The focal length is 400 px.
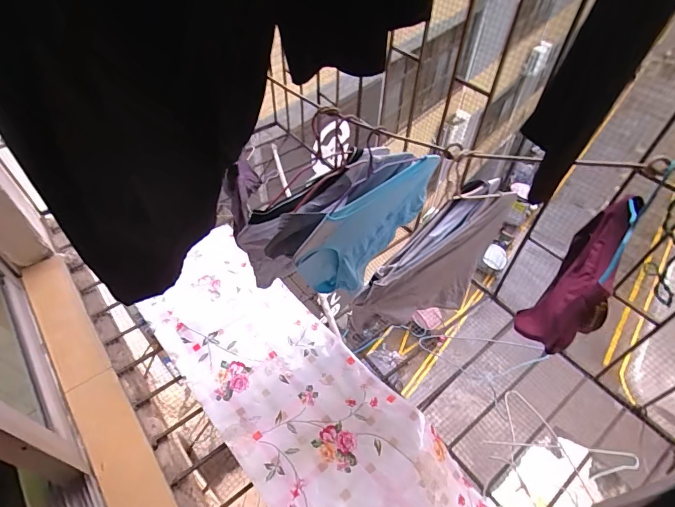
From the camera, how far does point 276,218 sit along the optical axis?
0.771m

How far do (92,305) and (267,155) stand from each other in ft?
2.424

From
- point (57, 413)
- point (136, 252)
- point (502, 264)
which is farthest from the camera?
point (502, 264)

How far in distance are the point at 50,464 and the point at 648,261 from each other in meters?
1.221

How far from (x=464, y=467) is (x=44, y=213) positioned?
1.480 metres

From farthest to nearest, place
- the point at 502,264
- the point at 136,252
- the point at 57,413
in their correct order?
the point at 502,264 → the point at 57,413 → the point at 136,252

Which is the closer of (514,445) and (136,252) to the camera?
(136,252)

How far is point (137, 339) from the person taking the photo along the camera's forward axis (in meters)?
1.084

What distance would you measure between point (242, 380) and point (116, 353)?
359 millimetres

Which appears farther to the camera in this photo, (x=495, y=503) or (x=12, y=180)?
(x=12, y=180)

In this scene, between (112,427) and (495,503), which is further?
(112,427)

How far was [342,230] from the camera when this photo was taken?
76.7 centimetres

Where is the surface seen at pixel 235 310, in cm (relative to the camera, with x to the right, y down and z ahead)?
(-28.9, 16.3, 113.2)

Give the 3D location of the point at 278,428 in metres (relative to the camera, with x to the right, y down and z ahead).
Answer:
(-0.137, 0.407, 0.929)

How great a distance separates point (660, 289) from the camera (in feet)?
2.635

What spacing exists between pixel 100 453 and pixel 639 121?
4.196 ft

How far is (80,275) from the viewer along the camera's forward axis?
121.1 centimetres

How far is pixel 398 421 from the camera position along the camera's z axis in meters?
0.895

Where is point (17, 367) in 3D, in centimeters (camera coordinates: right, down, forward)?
(-79.8, 28.3, 99.6)

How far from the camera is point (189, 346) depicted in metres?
1.059

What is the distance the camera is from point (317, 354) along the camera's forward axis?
1.060m

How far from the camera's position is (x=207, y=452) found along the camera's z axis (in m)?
0.915

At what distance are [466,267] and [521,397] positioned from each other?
422 mm
